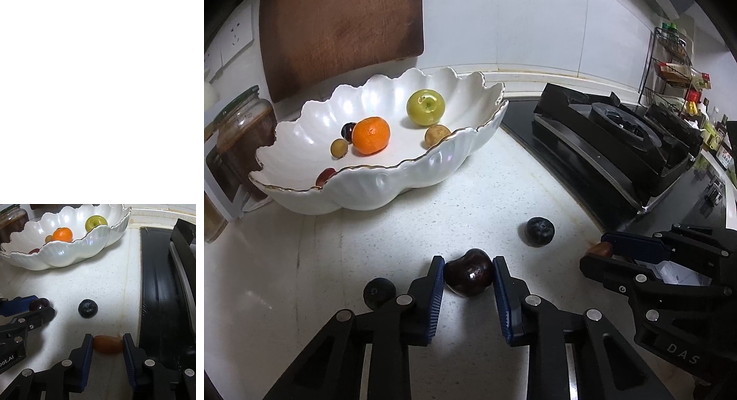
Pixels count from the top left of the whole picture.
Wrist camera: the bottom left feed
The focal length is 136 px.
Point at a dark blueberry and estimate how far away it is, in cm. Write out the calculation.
Position in the image: (87, 308)
Opposite edges: (79, 314), (95, 302)
Size in pixels = √((95 - 79)² + (314 - 302)²) = 20 px
Real size ≈ 2.3 cm
Distance from the camera = focal length × real size / size in pixels = 136 × 2.3 / 20 = 15.6 cm
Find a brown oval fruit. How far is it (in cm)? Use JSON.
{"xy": [108, 344], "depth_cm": 11.6}
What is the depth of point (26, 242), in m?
0.273
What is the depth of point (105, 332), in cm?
13.9
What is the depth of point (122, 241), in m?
0.261
